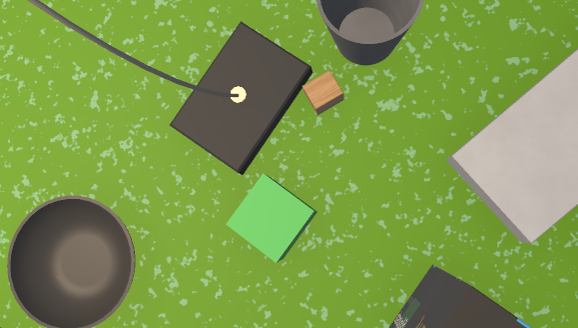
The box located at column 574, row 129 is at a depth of 48.2 cm.
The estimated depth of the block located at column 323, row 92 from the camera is 50.9 cm.
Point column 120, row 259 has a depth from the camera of 53.9 cm.
